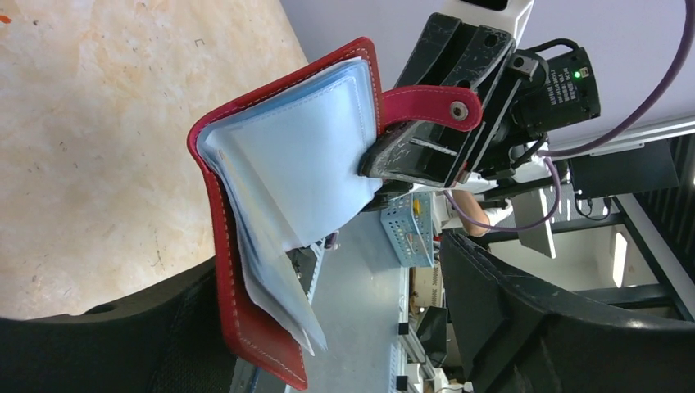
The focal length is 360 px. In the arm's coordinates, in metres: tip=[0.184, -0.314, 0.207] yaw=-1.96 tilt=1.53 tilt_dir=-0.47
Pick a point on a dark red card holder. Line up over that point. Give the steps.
Dark red card holder: pixel (261, 343)
Going straight down, the gripper lands at: (66, 303)
Gap right in the image: about -0.038 m (measured parallel to the ground, though from here the point appears right of the landing spot)
Gap up in the image: about -0.048 m
Image right, in the arm's axes = (cos(yaw), sin(yaw)) = (cos(-1.96), sin(-1.96)) = (-0.379, -0.925)
Image up, in the arm's axes = (-sin(yaw), cos(yaw)) = (0.925, -0.379)
Move = gap right * image right + gap up * image up = -0.038 * (-0.379, -0.925) + (-0.048) * (0.925, -0.379) = (-0.030, 0.053) m
Goal = tip + move = (0.184, -0.314) + (-0.030, 0.053) = (0.154, -0.261) m
Length of the move = sqrt((-0.030)^2 + 0.053^2) = 0.061 m
Already lined up (within 0.02 m)? 0.061 >= 0.02, so no
